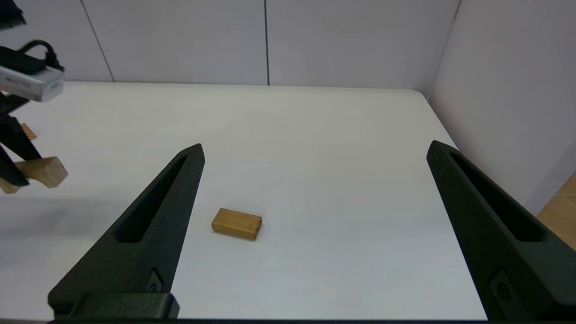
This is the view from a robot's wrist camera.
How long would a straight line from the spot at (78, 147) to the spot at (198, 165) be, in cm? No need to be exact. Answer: That's roughly 50 cm.
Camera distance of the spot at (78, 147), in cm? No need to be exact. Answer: 49 cm from the camera.
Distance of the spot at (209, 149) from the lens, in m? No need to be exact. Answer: Roughly 0.48 m.
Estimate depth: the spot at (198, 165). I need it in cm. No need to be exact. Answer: Roughly 11 cm from the viewpoint.
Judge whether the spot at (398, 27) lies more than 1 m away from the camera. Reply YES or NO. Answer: NO
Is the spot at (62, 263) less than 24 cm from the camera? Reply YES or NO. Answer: NO
